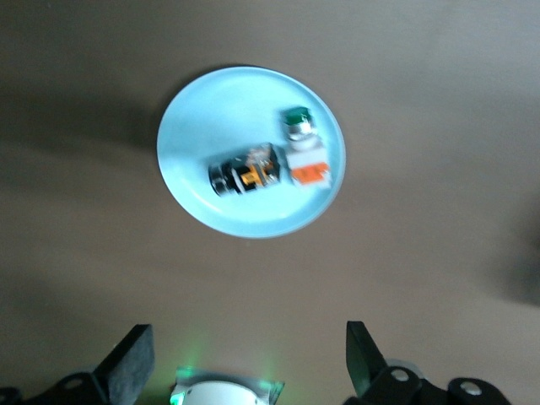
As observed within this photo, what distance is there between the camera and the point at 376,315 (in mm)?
471

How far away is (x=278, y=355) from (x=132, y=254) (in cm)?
29.1

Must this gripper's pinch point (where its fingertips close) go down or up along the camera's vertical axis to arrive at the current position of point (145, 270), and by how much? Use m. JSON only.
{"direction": "down", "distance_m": 0.025}

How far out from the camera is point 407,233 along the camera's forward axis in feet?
1.266

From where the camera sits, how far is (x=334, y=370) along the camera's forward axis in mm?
560

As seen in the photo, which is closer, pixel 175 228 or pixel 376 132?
pixel 376 132

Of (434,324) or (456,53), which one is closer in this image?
(456,53)

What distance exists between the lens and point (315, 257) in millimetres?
413

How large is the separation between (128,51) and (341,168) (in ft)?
0.723

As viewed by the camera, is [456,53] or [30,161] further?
[30,161]

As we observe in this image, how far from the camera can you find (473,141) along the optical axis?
318 millimetres

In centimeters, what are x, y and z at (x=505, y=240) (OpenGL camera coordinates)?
(27.8, -4.2, -38.6)

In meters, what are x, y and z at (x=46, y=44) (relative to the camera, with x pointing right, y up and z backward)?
(-0.198, 0.141, -0.284)

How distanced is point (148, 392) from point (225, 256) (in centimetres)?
41.3

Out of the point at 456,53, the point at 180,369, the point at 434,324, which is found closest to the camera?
the point at 456,53

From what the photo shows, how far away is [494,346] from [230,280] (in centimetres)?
42.1

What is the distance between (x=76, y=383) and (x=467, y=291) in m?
0.470

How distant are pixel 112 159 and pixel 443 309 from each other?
46.9 centimetres

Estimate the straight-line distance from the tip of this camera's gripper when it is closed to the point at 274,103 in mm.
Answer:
210

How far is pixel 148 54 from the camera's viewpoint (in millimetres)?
285

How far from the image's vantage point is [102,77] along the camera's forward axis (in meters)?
0.298

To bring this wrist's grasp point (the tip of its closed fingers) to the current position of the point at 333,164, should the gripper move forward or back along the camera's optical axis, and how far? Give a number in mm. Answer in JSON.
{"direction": "forward", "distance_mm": 163}

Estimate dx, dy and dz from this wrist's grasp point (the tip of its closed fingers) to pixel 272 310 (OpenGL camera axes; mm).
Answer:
(10, -91, -311)

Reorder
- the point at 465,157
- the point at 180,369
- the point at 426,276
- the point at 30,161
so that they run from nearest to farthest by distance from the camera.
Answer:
1. the point at 465,157
2. the point at 30,161
3. the point at 426,276
4. the point at 180,369

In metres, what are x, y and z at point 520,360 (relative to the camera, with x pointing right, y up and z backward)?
(0.397, -0.248, -0.521)

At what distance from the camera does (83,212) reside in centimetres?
38.6

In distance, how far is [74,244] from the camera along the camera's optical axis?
416 millimetres
